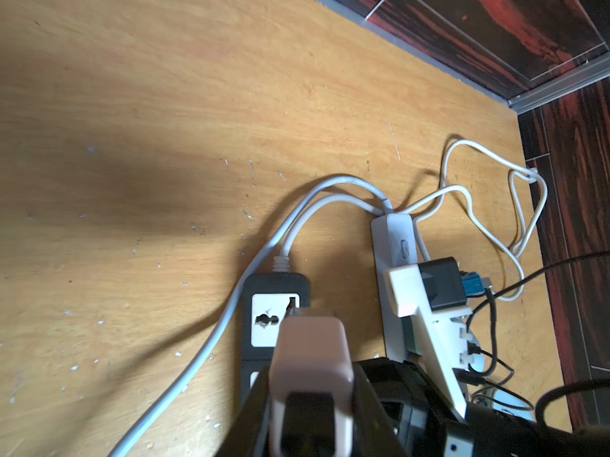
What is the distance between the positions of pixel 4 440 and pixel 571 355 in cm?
89.2

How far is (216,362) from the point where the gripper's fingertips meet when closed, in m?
0.127

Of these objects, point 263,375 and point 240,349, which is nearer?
point 263,375

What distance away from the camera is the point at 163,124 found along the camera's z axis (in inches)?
7.72

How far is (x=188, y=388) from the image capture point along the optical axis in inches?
7.13

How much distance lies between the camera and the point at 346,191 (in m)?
0.288

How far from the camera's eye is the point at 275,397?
72 mm

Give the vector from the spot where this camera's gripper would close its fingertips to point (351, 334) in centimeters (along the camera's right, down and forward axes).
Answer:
(4.8, 5.1, 17.0)

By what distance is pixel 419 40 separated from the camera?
406mm

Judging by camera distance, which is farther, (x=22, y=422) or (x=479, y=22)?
(x=479, y=22)

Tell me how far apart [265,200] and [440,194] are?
0.264 m

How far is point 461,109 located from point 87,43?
1.732ft

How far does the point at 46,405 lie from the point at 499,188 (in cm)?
66.5

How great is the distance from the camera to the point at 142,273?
0.176m

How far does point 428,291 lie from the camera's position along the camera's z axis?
0.178 metres

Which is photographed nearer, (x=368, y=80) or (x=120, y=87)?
(x=120, y=87)

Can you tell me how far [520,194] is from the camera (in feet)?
1.840

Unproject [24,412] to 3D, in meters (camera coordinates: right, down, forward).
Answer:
(-0.153, 0.094, 0.139)

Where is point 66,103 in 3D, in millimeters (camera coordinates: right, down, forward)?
(-154, -75, 167)

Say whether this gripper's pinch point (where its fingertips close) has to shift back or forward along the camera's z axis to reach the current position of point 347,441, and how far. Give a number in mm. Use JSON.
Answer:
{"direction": "back", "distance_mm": 22}

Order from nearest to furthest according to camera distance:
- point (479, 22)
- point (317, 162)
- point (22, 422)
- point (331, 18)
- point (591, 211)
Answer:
point (22, 422), point (317, 162), point (331, 18), point (479, 22), point (591, 211)

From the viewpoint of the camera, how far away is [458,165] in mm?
435

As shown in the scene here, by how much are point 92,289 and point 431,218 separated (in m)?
0.382

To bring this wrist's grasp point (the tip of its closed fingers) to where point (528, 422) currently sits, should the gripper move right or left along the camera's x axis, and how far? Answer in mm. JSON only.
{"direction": "right", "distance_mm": 147}

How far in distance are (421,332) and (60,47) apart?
0.304 meters

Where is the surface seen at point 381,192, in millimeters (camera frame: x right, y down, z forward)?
(90, -40, 302)

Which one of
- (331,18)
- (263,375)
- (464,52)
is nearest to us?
(263,375)
